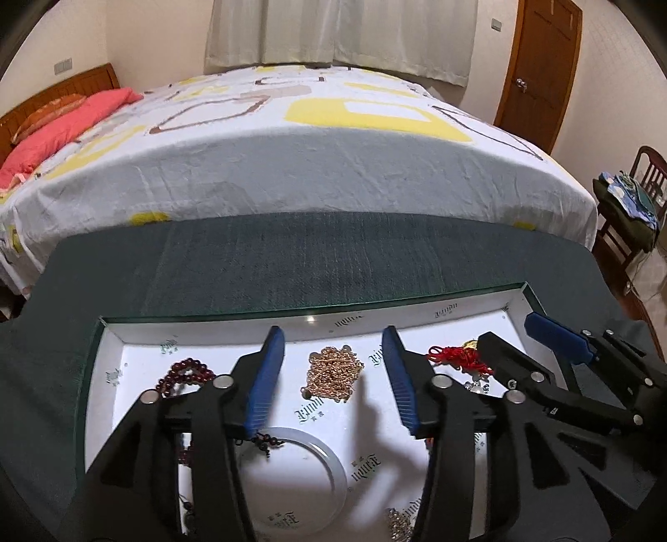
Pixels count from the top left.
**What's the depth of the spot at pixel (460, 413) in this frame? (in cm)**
5.9 cm

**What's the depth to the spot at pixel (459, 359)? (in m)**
0.154 m

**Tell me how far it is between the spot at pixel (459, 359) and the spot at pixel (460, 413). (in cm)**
10.9 cm

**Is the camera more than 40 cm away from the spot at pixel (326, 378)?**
No

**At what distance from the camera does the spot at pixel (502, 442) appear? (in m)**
0.051 m

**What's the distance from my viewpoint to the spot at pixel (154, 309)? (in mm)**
186 mm

